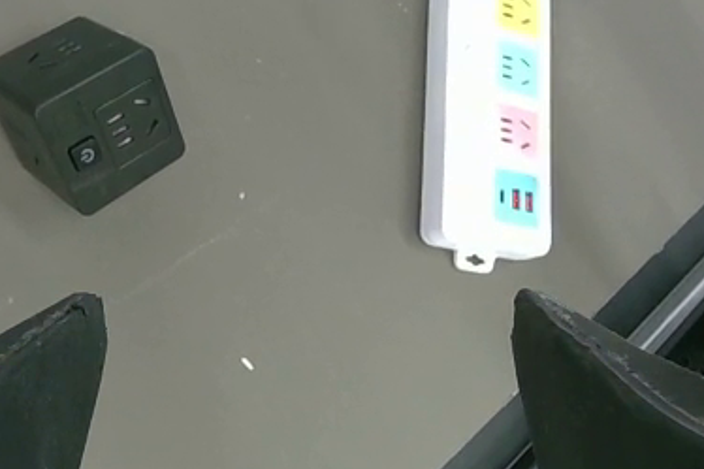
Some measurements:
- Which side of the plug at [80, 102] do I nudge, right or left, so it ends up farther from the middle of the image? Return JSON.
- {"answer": "right"}
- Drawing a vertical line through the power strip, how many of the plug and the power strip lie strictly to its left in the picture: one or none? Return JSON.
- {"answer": "one"}
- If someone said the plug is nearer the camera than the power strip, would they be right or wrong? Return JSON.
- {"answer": "right"}
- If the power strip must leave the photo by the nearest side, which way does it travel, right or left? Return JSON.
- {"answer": "right"}
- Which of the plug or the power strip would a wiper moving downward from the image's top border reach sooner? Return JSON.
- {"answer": "the plug"}
